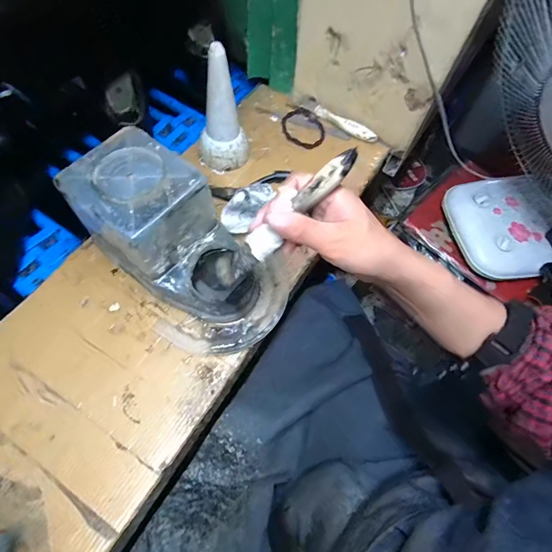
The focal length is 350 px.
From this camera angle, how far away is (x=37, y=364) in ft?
1.18

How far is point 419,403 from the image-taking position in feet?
1.45

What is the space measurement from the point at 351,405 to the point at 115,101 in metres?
0.51

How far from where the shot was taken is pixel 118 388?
352mm

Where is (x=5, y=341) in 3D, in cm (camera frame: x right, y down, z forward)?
(-28.4, 6.9, 37.0)

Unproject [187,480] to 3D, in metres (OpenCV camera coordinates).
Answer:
(-0.110, 0.254, 0.437)

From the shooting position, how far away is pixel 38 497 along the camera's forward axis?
12.27 inches

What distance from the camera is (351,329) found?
0.53 m

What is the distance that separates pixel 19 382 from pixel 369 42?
21.46 inches

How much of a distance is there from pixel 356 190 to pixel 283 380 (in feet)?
0.92

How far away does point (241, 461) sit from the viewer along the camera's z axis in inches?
17.80

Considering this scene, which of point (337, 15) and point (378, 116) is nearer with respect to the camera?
point (337, 15)

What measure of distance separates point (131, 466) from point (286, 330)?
26.2 cm

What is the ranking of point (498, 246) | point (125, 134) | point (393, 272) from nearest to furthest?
point (393, 272) < point (125, 134) < point (498, 246)

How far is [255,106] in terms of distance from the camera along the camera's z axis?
53.9 cm

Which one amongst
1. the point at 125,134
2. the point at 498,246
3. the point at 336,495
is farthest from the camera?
the point at 498,246

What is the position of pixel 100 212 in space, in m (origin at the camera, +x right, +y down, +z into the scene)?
(-0.155, -0.057, 0.312)

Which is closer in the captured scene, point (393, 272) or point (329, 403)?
point (393, 272)

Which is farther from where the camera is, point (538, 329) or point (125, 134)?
point (125, 134)

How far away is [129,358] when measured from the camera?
366mm

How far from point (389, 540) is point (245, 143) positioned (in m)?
0.47

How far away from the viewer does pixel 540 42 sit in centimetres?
40.7

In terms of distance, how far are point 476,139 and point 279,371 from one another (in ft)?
3.04
